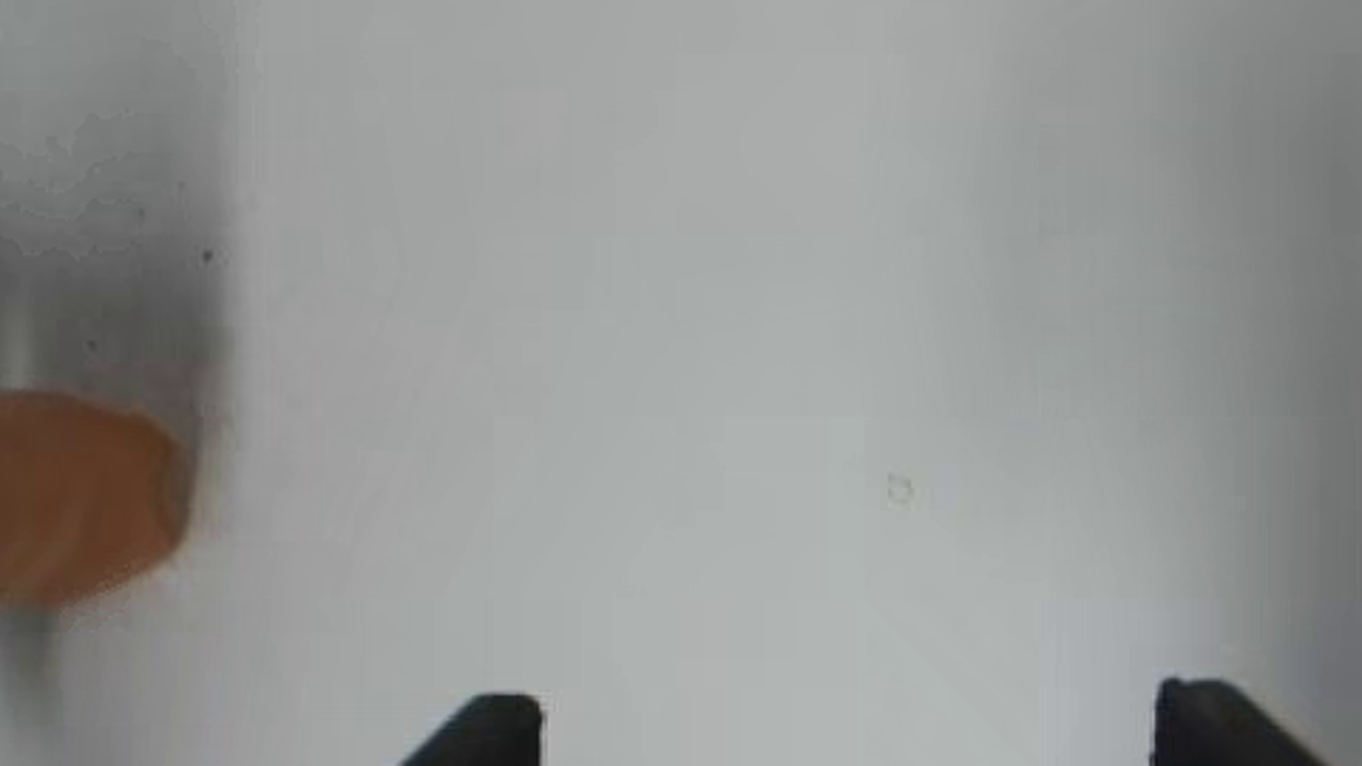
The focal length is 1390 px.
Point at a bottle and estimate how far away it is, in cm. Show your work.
Location: (58, 492)
Opposite edges: (69, 395), (69, 605)
Span in pixels = 605 - 395 = 210 px
True span ~ 5.7 cm
Depth = focal length * true span / span in pixels = 1390 * 5.7 / 210 = 37.7 cm
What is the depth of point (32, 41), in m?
0.411
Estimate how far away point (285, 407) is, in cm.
40.3
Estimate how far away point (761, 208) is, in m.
0.372
